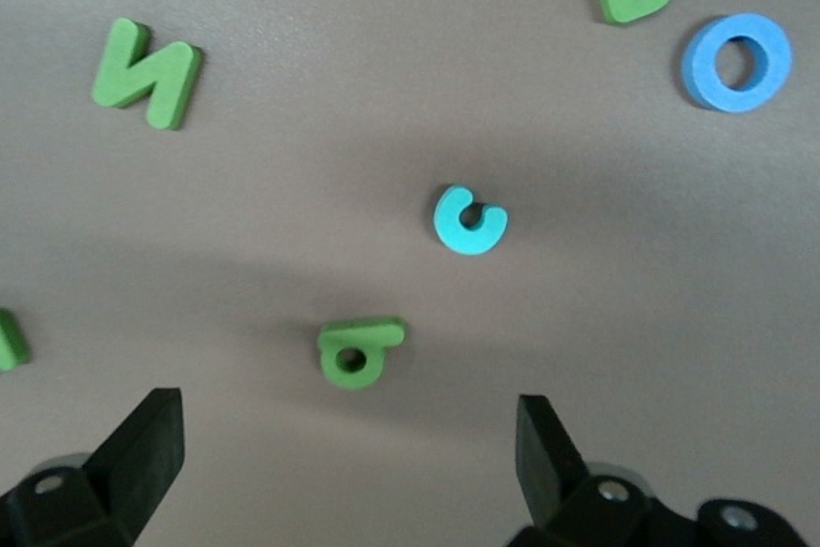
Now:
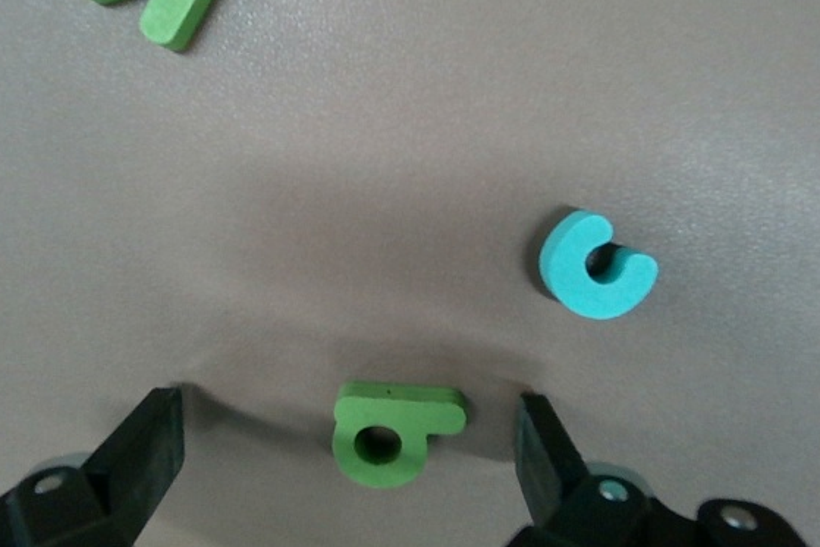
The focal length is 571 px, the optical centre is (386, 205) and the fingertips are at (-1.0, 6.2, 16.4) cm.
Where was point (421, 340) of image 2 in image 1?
[367, 287]
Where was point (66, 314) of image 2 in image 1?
[135, 311]
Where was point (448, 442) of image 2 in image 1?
[396, 349]
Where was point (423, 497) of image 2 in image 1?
[389, 390]
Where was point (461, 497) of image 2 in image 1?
[414, 386]
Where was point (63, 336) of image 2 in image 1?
[136, 326]
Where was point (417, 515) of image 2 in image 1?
[388, 403]
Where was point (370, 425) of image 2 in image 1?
[343, 348]
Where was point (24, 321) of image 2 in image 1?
[108, 321]
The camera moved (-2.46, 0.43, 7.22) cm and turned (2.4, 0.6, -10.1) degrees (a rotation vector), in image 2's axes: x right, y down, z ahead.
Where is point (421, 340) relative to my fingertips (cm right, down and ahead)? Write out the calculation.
Same point in image 1: (367, 287)
Lens distortion: small
Corrected for the turn = (367, 287) rotated by (-2.4, -0.6, 10.1) degrees = (345, 306)
Disparity in x = 345 - 421 = -76 px
Pixels from centre = 345 - 386 = -41 px
Depth = (focal length · move right - pixels from centre · move ahead) / disparity = (571 · (-2.46) - (-41) · 7.22) / (-76) = (-1404.66 - (-296.02)) / (-76) = -1108.64 / (-76) = 14.6 cm
Right of the camera = (x - centre x) · depth / focal length = (421 - 386) · 14.6 / 571 = 0.9 cm
Down from the camera = (y - centre y) · depth / focal length = (340 - 205) · 14.6 / 571 = 3.5 cm
Offset = (right, down, depth) - fingertips = (0.9, 3.5, 14.6) - (-1.0, 6.2, 16.4) = (1.9, -2.7, -1.8) cm
Would closing now pinch that exact spot? no
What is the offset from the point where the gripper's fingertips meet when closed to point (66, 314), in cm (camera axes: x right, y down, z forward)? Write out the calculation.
Same point in image 1: (135, 311)
Lens distortion: small
Corrected for the turn = (135, 311) rotated by (-2.4, -0.6, 10.1) degrees = (109, 289)
Disparity in x = 109 - 66 = 43 px
Pixels from centre = 109 - 386 = -277 px
Depth = (focal length · move right - pixels from centre · move ahead) / disparity = (571 · (-2.46) - (-277) · 7.22) / 43 = (-1404.66 - (-1999.94)) / 43 = 595.28 / 43 = 13.8 cm
Right of the camera = (x - centre x) · depth / focal length = (66 - 386) · 13.8 / 571 = -7.7 cm
Down from the camera = (y - centre y) · depth / focal length = (314 - 205) · 13.8 / 571 = 2.6 cm
Offset = (right, down, depth) - fingertips = (-7.7, 2.6, 13.8) - (-1.0, 6.2, 16.4) = (-6.7, -3.6, -2.6) cm
Would closing now pinch that exact spot? no
